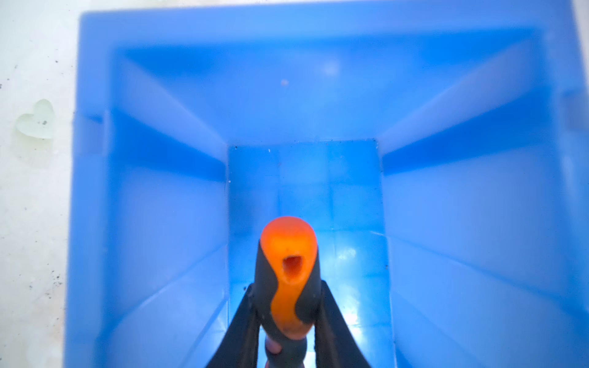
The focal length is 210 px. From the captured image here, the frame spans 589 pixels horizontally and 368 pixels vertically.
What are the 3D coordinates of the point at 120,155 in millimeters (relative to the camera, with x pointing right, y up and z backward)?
(-53, 6, -65)

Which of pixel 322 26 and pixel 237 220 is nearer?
pixel 322 26

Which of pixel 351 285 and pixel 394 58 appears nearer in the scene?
pixel 394 58

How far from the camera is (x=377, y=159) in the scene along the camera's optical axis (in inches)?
6.60

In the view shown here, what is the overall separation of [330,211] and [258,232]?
2.36 inches

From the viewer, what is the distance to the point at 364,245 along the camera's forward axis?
16.3cm

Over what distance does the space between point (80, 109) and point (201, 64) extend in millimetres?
38

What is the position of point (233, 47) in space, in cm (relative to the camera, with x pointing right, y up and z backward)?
(-1.8, 3.9, -6.6)

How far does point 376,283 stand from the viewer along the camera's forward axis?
0.530 ft

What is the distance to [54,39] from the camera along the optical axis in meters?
0.18

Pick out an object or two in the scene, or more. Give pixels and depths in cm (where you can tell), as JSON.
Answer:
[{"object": "screwdriver", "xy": [288, 270], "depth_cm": 6.7}, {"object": "bin", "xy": [478, 223]}]

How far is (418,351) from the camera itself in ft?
0.43

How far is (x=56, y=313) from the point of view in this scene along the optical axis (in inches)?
6.45

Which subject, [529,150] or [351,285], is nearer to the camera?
[529,150]

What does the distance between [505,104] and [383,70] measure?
41 mm

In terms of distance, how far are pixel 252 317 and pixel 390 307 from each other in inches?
5.45

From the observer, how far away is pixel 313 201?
0.546 feet

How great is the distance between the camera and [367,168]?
0.17 metres
